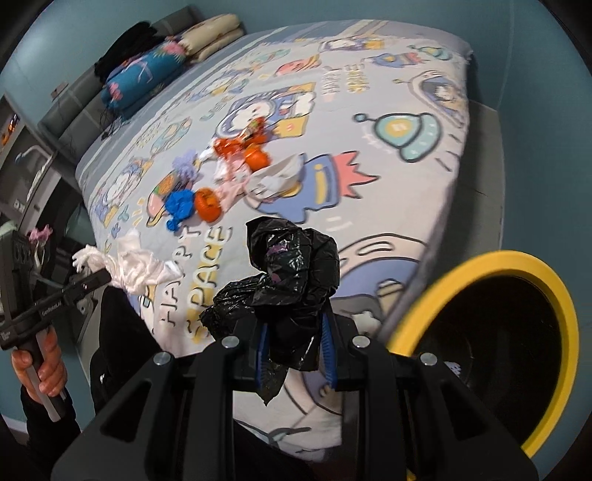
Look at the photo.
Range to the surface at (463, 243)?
Looks like 66.4 cm.
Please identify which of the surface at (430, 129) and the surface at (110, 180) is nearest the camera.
Going with the surface at (430, 129).
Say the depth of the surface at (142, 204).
Estimated at 47.0 cm.
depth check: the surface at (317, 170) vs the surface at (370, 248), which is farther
The more distant is the surface at (317, 170).
